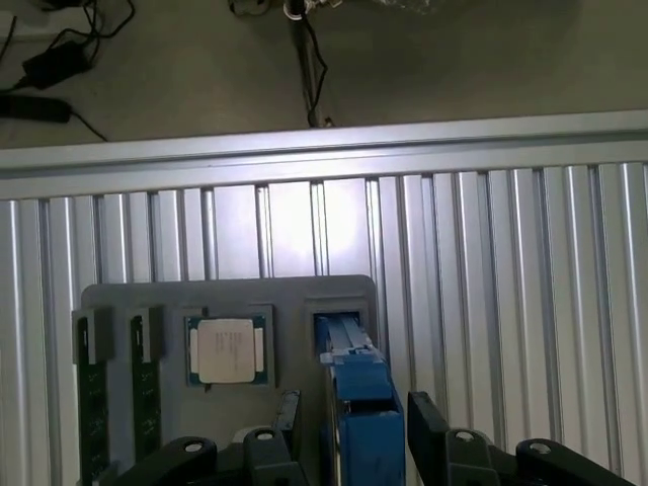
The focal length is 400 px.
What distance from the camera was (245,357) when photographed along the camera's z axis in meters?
0.259

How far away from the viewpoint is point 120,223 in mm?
286

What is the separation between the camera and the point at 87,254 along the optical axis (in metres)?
0.286

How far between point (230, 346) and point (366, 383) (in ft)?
0.516

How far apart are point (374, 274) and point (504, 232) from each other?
0.098m

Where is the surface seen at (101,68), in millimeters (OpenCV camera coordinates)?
(-646, -523, 1149)

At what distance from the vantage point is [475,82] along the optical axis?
1.115 metres

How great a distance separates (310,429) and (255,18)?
120.2cm

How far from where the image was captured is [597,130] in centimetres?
28.3

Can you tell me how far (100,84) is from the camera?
3.767 feet

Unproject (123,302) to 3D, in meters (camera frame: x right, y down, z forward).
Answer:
(-0.138, 0.038, 0.273)

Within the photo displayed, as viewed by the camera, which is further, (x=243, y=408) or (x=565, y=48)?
(x=565, y=48)

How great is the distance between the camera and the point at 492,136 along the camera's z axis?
28.4cm

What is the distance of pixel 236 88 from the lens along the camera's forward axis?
3.759 feet

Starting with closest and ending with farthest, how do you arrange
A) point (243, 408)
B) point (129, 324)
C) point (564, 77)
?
1. point (129, 324)
2. point (243, 408)
3. point (564, 77)

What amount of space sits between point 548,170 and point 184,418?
311 millimetres

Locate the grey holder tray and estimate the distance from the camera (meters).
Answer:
(288, 298), 0.274 meters
